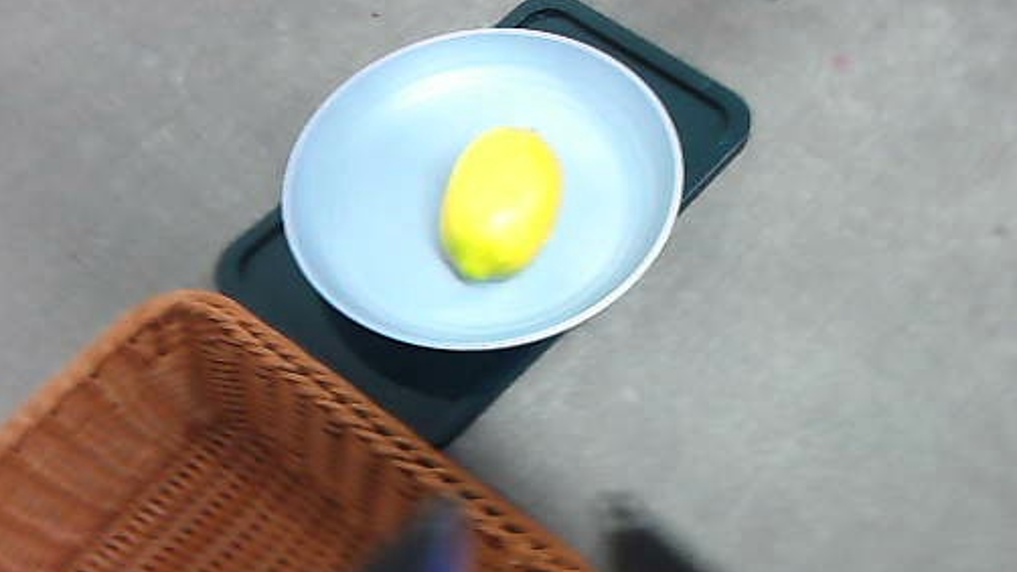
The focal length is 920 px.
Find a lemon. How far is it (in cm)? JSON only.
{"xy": [499, 201], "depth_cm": 42.6}
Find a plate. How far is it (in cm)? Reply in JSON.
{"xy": [375, 238], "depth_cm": 48.0}
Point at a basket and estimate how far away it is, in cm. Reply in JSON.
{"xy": [132, 499], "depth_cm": 41.6}
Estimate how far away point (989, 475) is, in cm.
40.1
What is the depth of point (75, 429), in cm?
39.5
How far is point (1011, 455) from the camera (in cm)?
40.4
